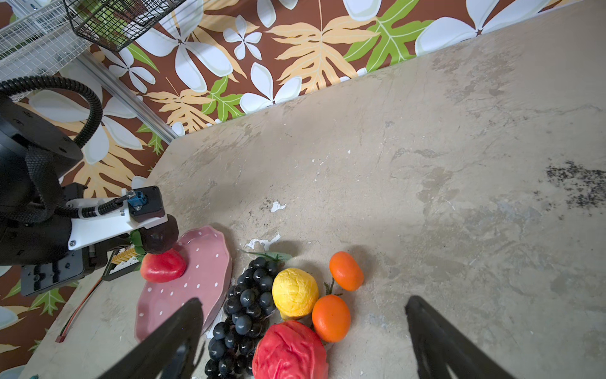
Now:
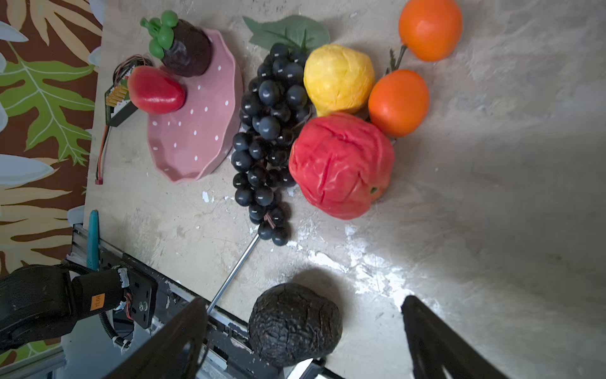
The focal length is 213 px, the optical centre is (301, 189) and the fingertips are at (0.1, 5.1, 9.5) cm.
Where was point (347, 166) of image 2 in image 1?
[290, 375]
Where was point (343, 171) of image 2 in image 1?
[287, 378]
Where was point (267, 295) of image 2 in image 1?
out of view
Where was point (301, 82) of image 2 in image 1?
[270, 291]
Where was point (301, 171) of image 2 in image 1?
[260, 372]
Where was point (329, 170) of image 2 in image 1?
[278, 376]
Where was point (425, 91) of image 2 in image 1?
[346, 312]
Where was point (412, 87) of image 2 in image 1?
[337, 310]
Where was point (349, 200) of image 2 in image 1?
out of view
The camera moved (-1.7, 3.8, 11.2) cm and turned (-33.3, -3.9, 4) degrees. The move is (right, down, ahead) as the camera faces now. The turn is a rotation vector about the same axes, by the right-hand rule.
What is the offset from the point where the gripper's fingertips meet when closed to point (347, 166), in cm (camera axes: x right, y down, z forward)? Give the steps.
Match in image 1: (290, 375)
Lens distortion: small, but non-square pixels can throw off triangulation
Depth by eye ≈ 12.9 cm
Right of the camera = (x - centre x) · depth / focal length = (347 - 301) · 12.9 / 213 = 2.8 cm
Down from the camera = (y - centre y) · depth / focal length = (166 - 189) · 12.9 / 213 = -1.4 cm
From the fingertips = (right, down, depth) - fingertips = (2.8, -1.4, 12.9) - (0.1, 5.1, 9.5) = (2.7, -6.5, 3.4) cm
Between the fingers? no
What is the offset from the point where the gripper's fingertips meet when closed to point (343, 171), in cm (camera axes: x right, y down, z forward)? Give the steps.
Match in image 1: (287, 378)
Lens distortion: small, but non-square pixels can throw off triangulation
Depth by eye ≈ 13.0 cm
Right of the camera = (x - centre x) · depth / focal length = (343 - 301) · 13.0 / 213 = 2.6 cm
Down from the camera = (y - centre y) · depth / focal length = (171 - 189) · 13.0 / 213 = -1.1 cm
From the fingertips = (right, down, depth) - fingertips = (2.6, -1.1, 13.0) - (0.1, 5.1, 9.5) = (2.5, -6.2, 3.5) cm
Between the fingers? no
